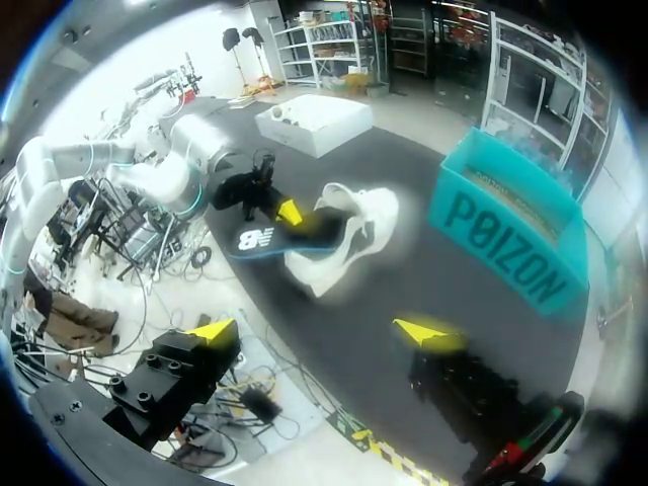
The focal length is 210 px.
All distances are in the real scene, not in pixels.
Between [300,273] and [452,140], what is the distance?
8.500ft

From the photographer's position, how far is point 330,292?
0.399m

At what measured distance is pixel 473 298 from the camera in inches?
13.01

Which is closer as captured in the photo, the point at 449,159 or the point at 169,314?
the point at 449,159

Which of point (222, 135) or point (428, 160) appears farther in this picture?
point (428, 160)

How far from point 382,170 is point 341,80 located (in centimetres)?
293.8

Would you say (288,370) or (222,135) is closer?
(222,135)

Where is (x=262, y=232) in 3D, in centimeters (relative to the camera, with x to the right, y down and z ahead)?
(-8.1, -2.0, 31.5)

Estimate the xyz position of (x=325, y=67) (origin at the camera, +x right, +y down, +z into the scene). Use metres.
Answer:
(0.174, -3.586, 3.204)

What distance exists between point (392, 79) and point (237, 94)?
3238 millimetres

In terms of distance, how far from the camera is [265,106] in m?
1.102

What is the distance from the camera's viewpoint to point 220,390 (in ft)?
2.671

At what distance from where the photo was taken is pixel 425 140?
194.6 cm

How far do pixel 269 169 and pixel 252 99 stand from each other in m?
1.354

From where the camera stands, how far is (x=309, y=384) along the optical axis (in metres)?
0.888

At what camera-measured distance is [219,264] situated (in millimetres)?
1442

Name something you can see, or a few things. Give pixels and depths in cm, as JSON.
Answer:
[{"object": "shoe", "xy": [356, 236], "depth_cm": 37.3}]

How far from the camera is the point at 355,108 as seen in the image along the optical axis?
677 mm
